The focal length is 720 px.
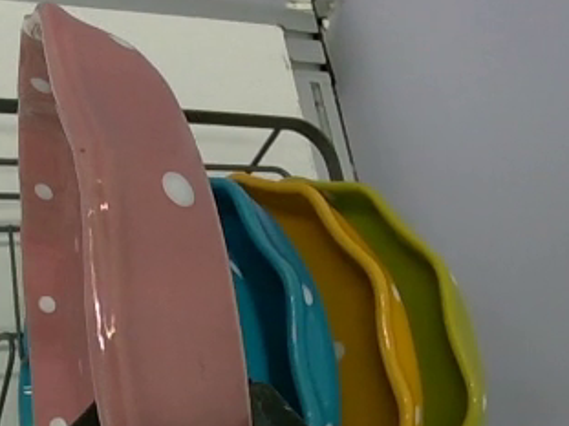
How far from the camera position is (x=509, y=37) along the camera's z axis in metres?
0.47

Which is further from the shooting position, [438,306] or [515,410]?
[515,410]

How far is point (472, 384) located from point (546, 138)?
0.22 meters

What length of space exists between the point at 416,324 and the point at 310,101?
1.077 ft

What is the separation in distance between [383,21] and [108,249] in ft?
1.64

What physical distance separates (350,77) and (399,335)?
37.4cm

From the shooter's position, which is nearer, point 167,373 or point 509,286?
point 167,373

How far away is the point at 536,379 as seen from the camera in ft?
1.45

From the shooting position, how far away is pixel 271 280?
244 millimetres

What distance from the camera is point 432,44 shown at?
0.53m

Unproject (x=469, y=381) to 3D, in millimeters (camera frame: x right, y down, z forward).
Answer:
(64, 59, 257)

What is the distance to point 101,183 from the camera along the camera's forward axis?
0.11 metres

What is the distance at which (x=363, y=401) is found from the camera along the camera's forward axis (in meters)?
0.25

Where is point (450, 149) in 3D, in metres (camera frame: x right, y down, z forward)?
(0.110, -0.041, 0.509)

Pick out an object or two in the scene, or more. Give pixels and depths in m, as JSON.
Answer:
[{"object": "yellow-green plate", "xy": [434, 342], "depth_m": 0.268}, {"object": "orange plate", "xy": [361, 333], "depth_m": 0.259}, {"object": "pink plate", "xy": [132, 260], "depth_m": 0.106}, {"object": "blue plate", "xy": [279, 326], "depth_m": 0.236}]

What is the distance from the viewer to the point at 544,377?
1.430ft

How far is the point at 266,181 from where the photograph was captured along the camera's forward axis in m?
0.30

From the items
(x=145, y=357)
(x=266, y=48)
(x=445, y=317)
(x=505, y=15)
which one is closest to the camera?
(x=145, y=357)
